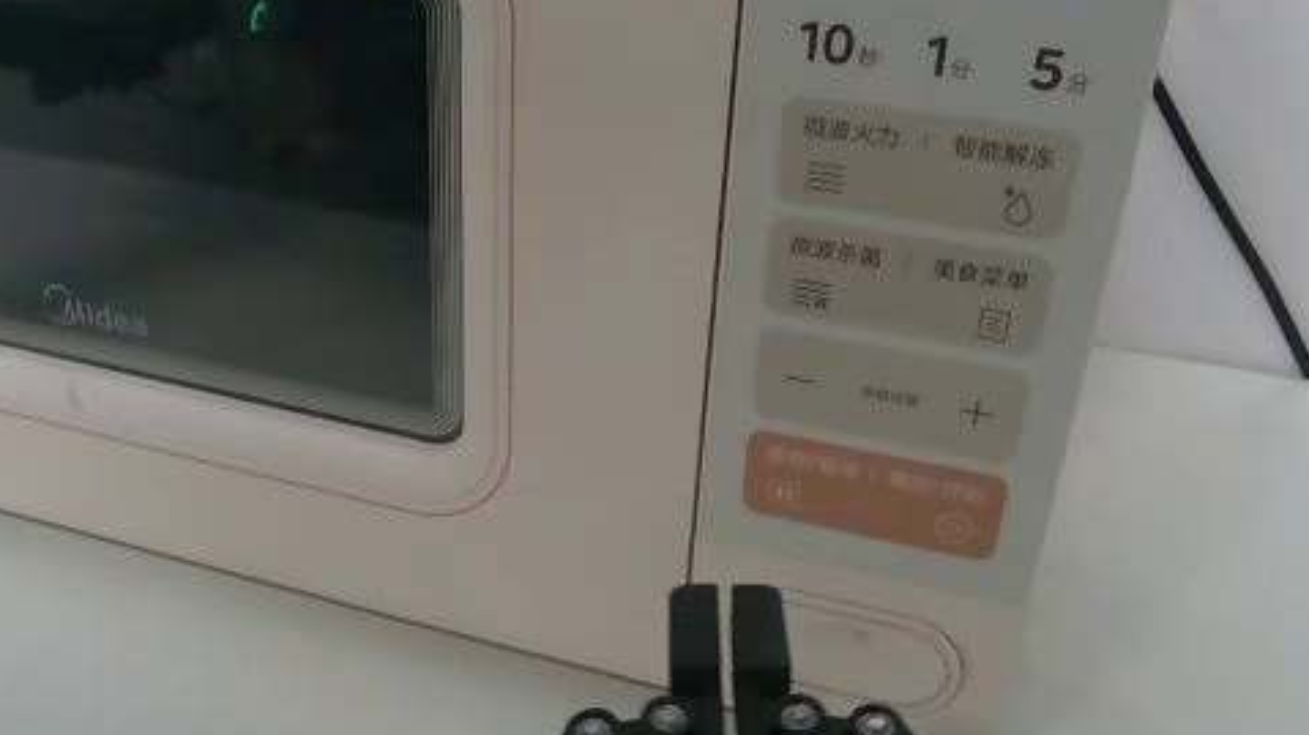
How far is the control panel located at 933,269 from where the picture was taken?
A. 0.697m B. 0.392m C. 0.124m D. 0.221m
D.
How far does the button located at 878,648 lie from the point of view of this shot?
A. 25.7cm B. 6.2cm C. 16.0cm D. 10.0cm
A.
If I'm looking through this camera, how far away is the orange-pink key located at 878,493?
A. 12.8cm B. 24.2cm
B.
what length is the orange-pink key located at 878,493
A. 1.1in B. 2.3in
B.
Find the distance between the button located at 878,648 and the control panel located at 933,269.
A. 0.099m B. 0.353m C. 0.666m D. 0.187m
A.
